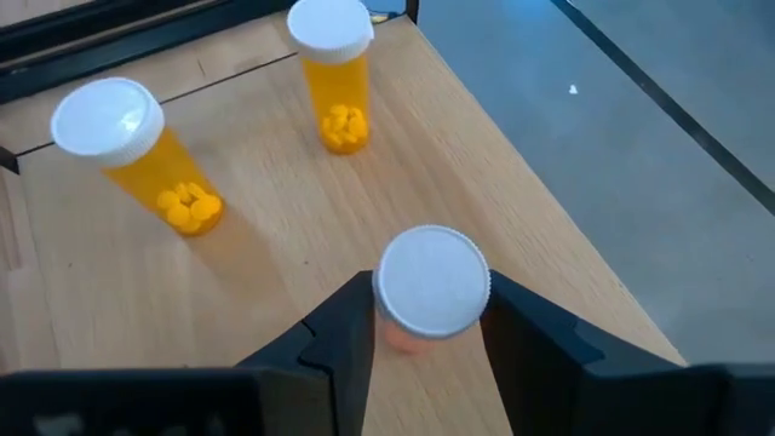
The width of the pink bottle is 2.7 cm.
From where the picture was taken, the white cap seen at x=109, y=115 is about 10.5 cm away.
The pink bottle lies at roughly 8.9 cm from the camera.
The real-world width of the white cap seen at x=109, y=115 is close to 2.6 cm.
